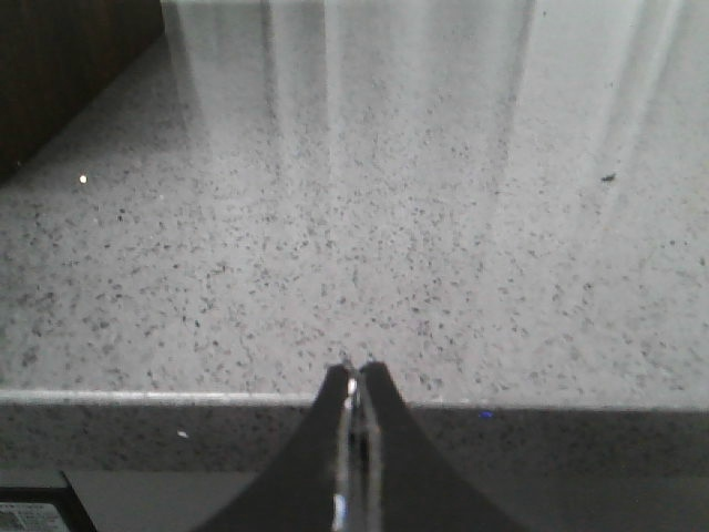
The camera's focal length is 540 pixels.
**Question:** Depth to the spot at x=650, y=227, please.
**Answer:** Its depth is about 23.6 cm.

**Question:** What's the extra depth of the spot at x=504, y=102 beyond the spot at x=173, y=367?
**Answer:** It's 17.5 cm deeper.

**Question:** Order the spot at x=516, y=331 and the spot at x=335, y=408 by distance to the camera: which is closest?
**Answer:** Pretty sure it's the spot at x=335, y=408.

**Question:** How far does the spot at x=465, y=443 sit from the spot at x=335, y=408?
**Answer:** ~9.2 cm

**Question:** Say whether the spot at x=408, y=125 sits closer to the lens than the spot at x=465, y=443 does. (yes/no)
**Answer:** No

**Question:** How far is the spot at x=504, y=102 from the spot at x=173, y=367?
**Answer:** It comes to 26.7 cm.

